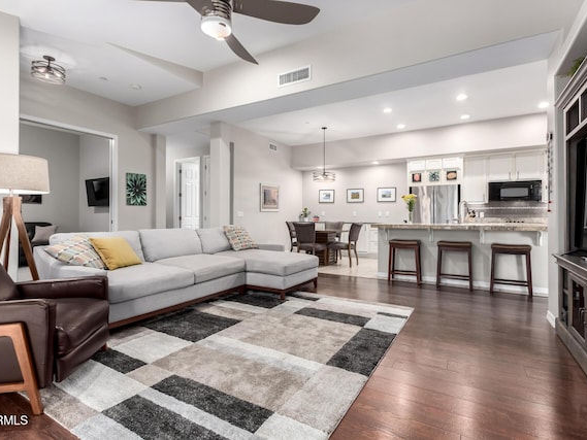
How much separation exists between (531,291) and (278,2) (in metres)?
4.46

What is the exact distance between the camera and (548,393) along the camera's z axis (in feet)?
6.19

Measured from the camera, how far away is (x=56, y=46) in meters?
3.74

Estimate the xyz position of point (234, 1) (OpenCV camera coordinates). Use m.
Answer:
(-0.41, -1.53, 2.22)

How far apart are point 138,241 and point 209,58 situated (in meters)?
2.70

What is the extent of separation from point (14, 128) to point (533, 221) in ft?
27.9

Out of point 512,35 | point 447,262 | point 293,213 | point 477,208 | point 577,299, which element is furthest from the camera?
point 293,213

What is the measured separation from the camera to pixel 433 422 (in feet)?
5.22

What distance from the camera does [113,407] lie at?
1.63 metres

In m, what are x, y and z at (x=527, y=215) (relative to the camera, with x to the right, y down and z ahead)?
(4.80, -0.08, 6.68)

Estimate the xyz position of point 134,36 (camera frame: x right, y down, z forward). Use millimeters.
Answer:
(-1873, -2162, 3696)

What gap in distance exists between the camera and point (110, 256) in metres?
3.05

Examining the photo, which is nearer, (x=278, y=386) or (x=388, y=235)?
(x=278, y=386)

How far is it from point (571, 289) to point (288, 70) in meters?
3.66

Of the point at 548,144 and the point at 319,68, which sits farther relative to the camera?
the point at 319,68

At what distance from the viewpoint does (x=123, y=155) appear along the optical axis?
563cm

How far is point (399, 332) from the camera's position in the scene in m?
2.83

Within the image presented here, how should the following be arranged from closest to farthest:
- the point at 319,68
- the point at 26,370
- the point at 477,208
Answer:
the point at 26,370 < the point at 319,68 < the point at 477,208

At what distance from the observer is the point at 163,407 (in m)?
1.64

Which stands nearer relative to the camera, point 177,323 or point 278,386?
point 278,386

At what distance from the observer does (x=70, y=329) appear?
5.74 feet

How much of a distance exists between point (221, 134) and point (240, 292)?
9.67 ft

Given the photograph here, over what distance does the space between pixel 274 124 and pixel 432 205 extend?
13.0 ft
